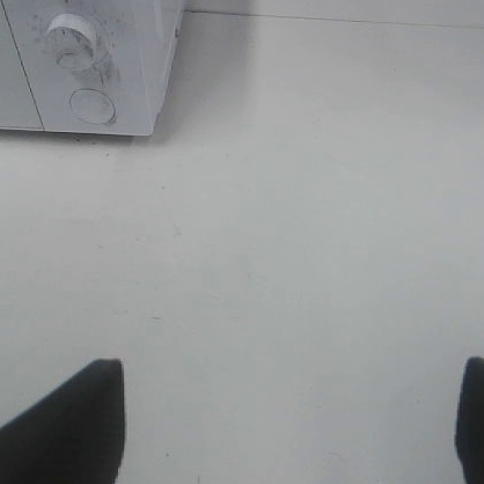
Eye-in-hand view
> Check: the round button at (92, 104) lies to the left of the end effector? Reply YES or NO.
YES
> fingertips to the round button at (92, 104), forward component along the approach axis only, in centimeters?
Looks like 39.5 cm.
